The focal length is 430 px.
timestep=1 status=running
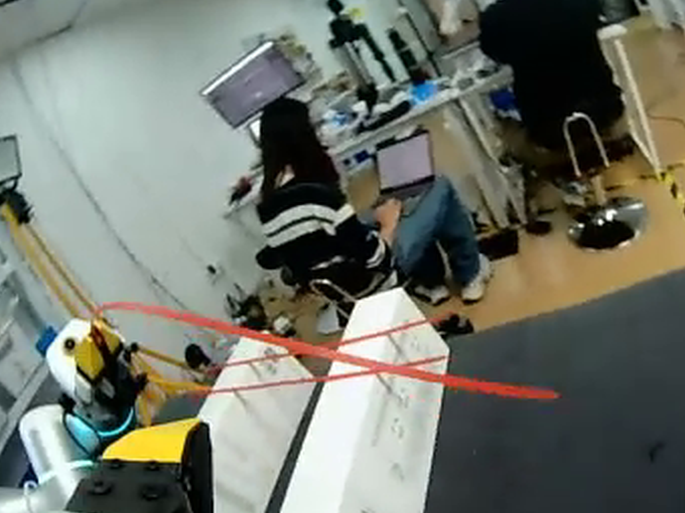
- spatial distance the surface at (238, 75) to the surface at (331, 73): 10.7 ft.
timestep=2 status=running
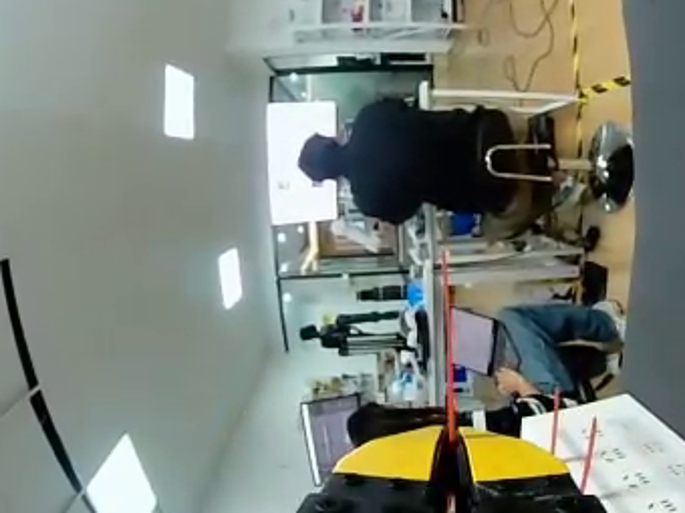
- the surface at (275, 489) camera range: 11.0 ft.
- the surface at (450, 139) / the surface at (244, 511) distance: 10.9 ft.
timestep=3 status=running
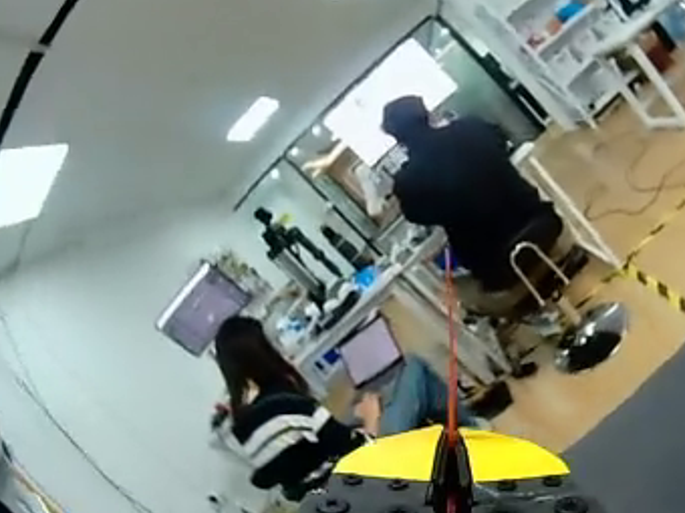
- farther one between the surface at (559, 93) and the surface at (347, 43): The surface at (347, 43).
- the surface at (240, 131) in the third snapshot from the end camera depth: 12.4 ft.
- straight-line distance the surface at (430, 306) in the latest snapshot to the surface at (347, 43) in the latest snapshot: 12.6 ft.
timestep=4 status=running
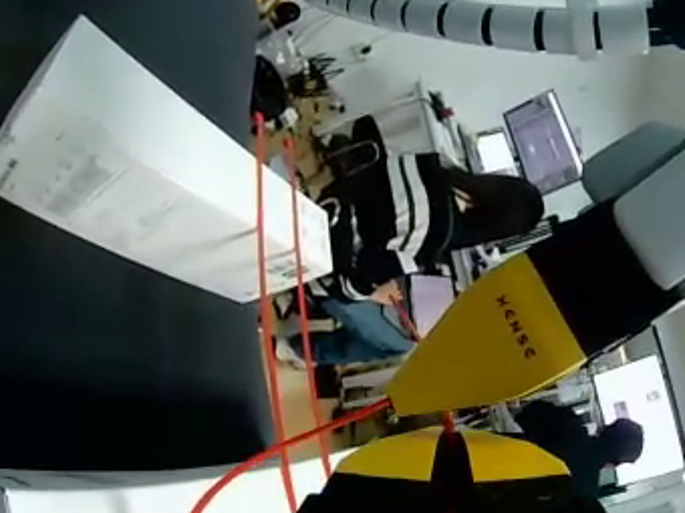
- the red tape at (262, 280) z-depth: 0.9 ft.
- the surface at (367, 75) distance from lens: 9.5 ft.
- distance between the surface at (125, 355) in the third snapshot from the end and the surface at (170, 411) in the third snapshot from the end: 2.5 ft.
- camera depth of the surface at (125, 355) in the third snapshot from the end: 8.5 ft.
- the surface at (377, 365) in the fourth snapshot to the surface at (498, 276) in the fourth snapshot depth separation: 6.6 ft.
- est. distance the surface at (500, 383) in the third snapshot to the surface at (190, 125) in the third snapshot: 10.8 ft.
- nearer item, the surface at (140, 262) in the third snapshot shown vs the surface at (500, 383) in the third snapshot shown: The surface at (500, 383) in the third snapshot shown.
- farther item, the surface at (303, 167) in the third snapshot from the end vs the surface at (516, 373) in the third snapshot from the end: The surface at (303, 167) in the third snapshot from the end.
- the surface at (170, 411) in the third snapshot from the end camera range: 10.1 ft.
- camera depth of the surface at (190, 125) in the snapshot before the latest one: 11.8 ft.
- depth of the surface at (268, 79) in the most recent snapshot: 5.4 ft.
